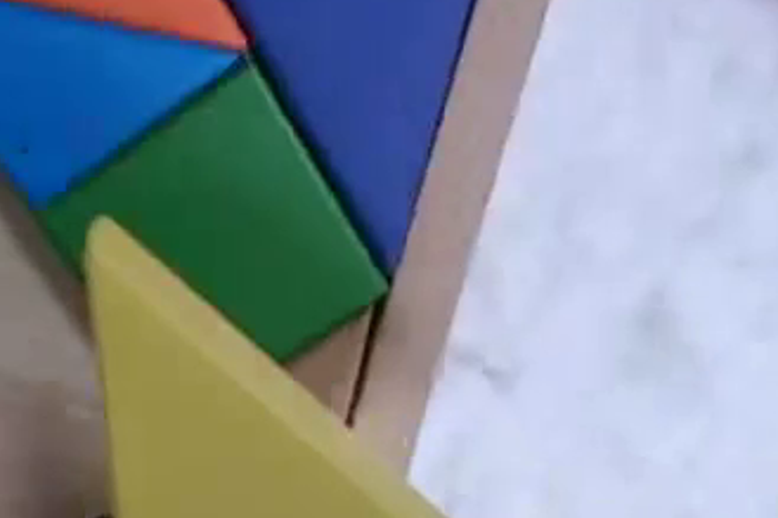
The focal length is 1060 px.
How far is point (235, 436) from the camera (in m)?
0.114
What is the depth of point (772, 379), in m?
0.164
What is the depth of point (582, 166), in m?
0.154
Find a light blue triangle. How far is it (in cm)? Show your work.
Position in the image: (57, 88)
Endpoints: (17, 185), (56, 12)
Size in the image = √((56 − 17)² + (185 − 12)²) = 177 px
Actual size ≈ 2.3 cm
Depth = focal length × actual size ÷ size in the image = 1060 × 2.3 ÷ 177 = 13.8 cm
